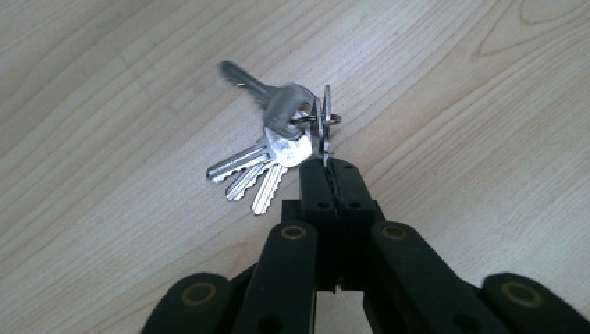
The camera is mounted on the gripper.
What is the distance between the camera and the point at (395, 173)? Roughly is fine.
The camera is 6 inches from the point at (395, 173).

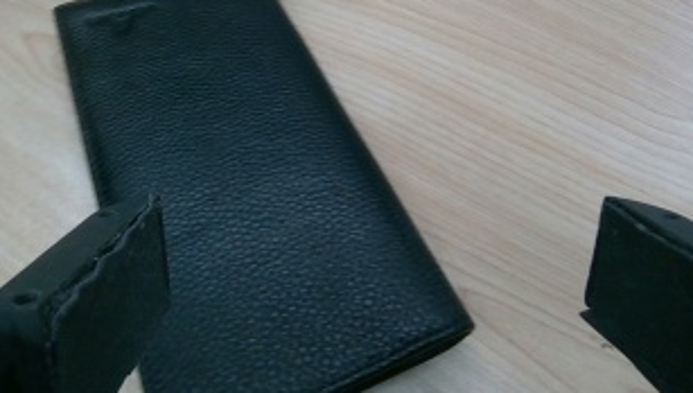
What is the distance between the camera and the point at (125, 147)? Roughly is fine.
The camera is 7 inches from the point at (125, 147).

